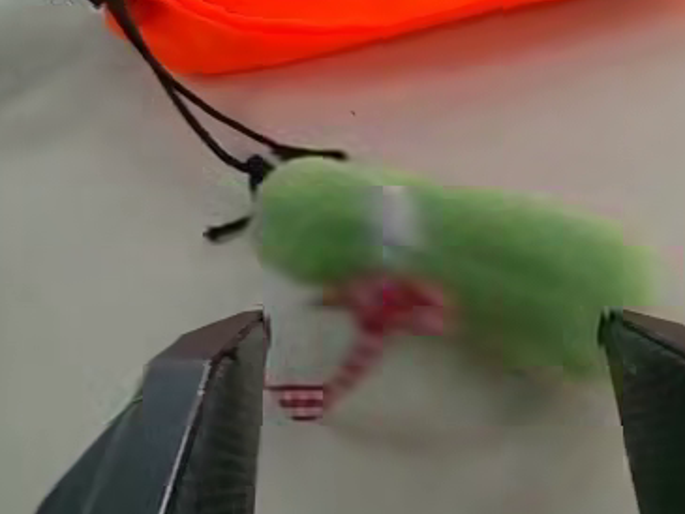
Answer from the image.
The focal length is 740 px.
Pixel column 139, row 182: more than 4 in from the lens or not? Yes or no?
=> yes
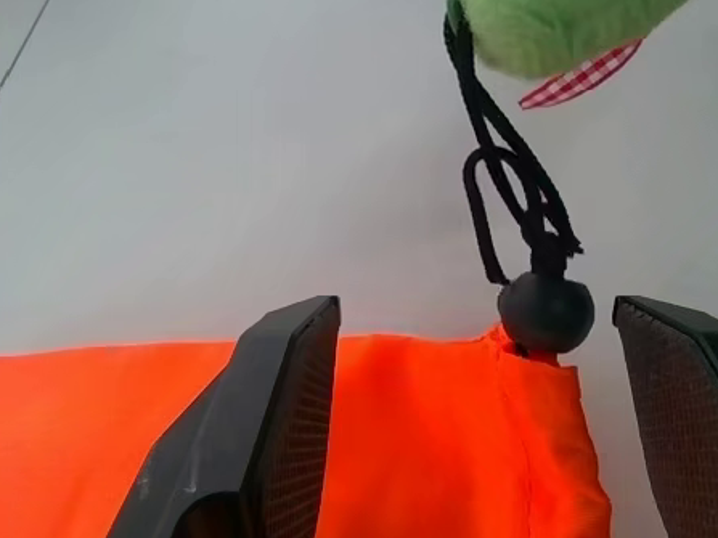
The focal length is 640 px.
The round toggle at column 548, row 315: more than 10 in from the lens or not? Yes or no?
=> no
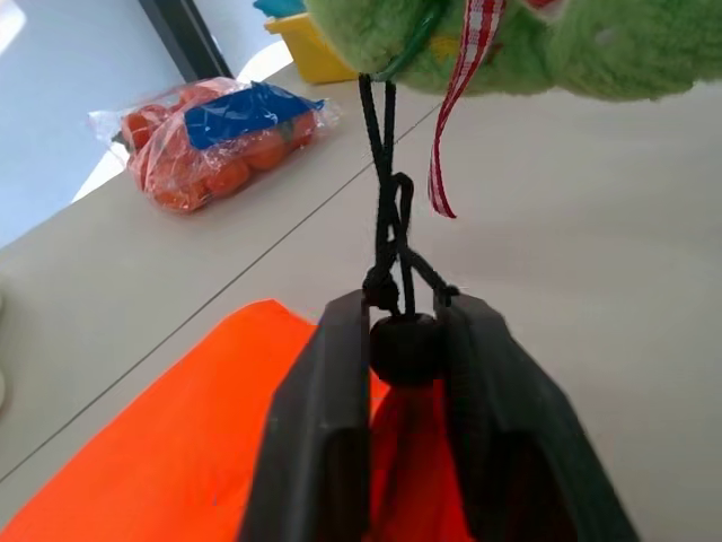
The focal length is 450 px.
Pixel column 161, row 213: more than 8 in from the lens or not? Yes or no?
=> yes
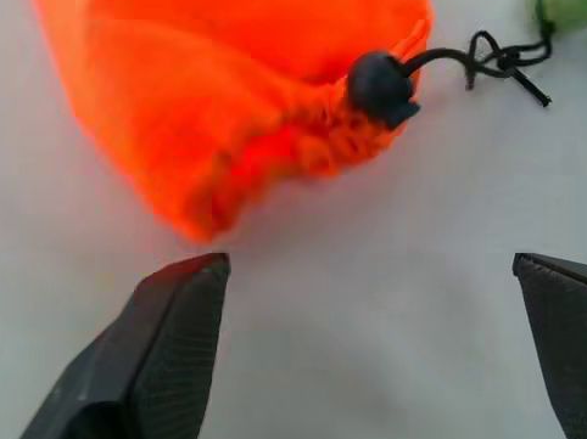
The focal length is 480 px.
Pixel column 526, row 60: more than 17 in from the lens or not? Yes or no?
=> no
